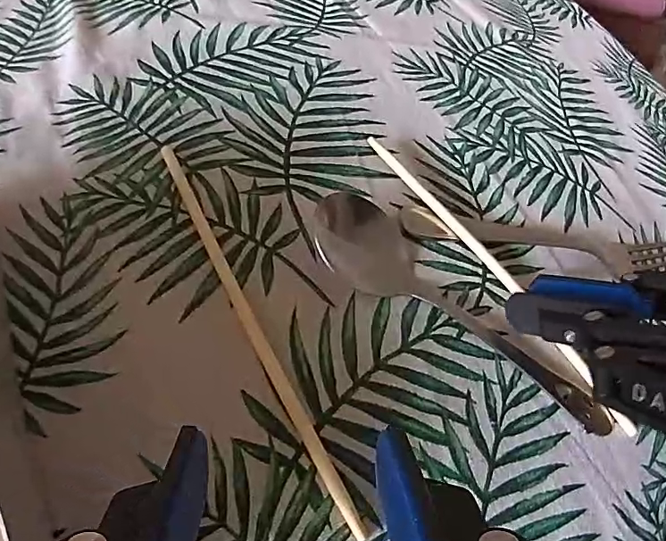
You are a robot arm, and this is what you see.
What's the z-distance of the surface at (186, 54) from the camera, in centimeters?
30.1
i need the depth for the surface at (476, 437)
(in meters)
0.204
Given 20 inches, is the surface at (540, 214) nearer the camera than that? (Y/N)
Y
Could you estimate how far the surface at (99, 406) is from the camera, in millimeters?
178
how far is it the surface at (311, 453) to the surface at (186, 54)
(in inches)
9.4
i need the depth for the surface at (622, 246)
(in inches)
11.4
